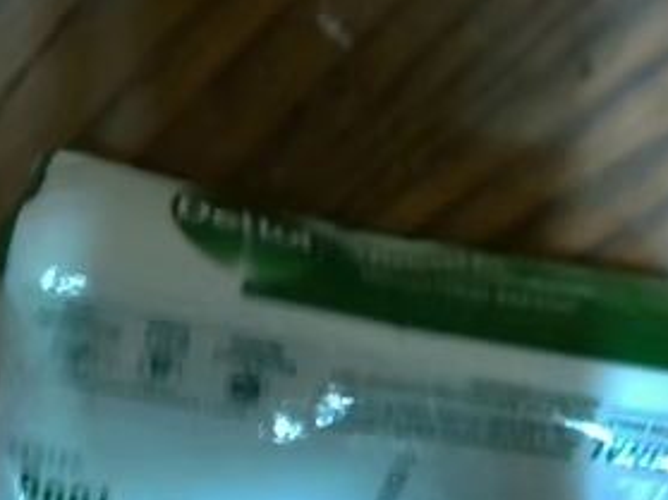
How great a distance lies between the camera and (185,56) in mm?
95

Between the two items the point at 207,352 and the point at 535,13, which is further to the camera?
the point at 535,13

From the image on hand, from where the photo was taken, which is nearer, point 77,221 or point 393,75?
point 77,221

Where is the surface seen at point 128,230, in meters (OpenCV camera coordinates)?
(-0.021, -0.002, 0.076)

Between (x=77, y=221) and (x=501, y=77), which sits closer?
(x=77, y=221)

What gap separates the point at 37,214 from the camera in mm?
74

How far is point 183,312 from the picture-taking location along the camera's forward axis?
76mm

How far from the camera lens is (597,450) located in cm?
9.0

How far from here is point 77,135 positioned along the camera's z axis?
3.82 inches

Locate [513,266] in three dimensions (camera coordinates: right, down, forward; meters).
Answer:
(0.022, 0.002, 0.101)

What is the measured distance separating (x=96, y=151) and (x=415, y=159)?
0.041 m

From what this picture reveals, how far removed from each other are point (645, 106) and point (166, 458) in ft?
0.240

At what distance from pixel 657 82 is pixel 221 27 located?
5.5 cm

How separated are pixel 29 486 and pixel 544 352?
58 millimetres

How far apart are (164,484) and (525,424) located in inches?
1.59

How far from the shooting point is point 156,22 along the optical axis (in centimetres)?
9.3

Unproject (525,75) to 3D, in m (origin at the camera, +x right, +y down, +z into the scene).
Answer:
(0.023, -0.021, 0.100)

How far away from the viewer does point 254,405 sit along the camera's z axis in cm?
8.0

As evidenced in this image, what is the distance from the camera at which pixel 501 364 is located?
3.38 inches

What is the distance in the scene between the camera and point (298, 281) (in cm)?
8.0
